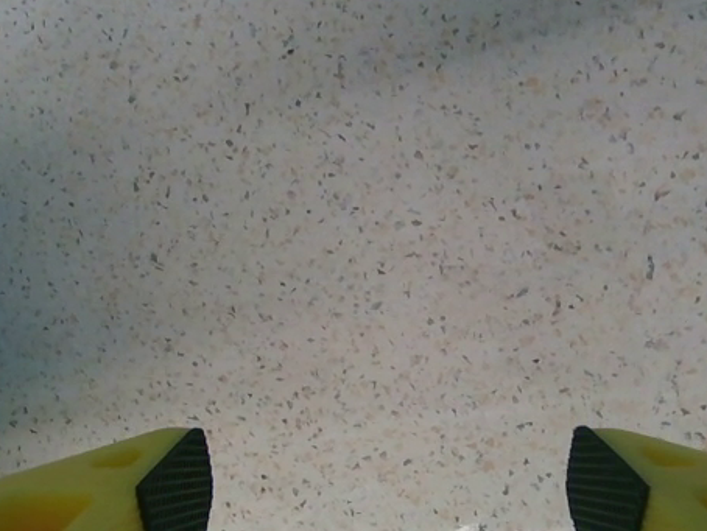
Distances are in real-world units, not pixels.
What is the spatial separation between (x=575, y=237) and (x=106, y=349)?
200mm

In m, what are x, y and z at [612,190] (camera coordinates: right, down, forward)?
(0.087, -0.025, 0.199)

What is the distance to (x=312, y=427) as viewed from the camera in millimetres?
241

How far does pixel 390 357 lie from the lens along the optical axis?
0.229m

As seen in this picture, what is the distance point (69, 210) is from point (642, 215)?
23.4 centimetres

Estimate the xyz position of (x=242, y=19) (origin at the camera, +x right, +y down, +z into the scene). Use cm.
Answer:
(-4.4, -9.8, 23.8)

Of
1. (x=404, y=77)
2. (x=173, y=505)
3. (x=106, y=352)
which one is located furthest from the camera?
(x=106, y=352)

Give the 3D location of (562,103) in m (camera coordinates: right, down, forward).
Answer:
(0.071, -0.055, 0.201)

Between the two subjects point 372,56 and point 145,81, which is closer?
point 372,56

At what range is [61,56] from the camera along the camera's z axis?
0.268m

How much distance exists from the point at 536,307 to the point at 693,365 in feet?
0.174

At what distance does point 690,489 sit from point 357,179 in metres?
0.173

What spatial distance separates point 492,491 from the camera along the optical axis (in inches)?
8.66

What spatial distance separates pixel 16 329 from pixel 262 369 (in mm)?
126

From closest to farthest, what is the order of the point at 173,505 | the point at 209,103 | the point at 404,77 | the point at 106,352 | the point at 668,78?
the point at 173,505 < the point at 668,78 < the point at 404,77 < the point at 209,103 < the point at 106,352

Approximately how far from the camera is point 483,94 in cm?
21.0

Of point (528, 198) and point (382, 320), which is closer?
point (528, 198)

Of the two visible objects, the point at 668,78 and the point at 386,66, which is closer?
the point at 668,78

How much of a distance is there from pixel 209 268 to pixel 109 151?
6.9 cm

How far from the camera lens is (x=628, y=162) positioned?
196 millimetres

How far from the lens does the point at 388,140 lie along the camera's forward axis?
22.2 centimetres

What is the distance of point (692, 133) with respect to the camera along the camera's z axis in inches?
7.45

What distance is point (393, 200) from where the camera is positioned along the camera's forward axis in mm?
224
